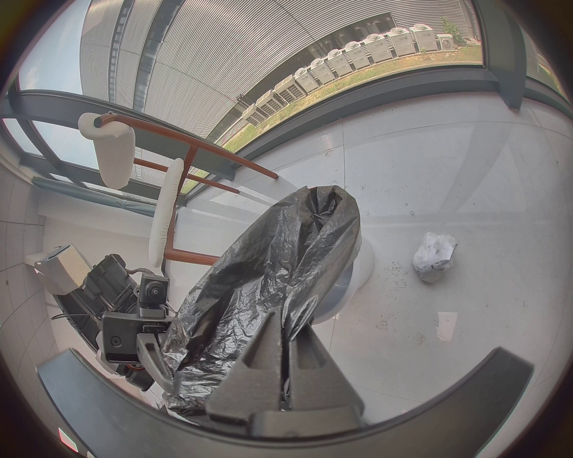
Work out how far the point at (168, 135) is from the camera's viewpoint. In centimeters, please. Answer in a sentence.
Seen from the camera, the point at (168, 135) lies at a depth of 36.3 cm.
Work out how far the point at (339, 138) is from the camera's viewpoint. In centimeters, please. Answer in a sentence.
Seen from the camera, the point at (339, 138) lies at a depth of 49.9 cm.
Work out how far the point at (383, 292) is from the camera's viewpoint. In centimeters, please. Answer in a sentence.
Seen from the camera, the point at (383, 292) lies at a depth of 32.5 cm.
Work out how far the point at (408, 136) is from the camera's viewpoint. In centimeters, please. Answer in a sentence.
Seen from the camera, the point at (408, 136) lies at a depth of 33.6 cm.
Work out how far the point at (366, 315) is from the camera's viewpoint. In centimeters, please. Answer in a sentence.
Seen from the camera, the point at (366, 315) lies at a depth of 33.3 cm.
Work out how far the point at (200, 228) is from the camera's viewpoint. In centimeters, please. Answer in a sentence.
Seen from the camera, the point at (200, 228) lies at a depth of 125.1 cm.
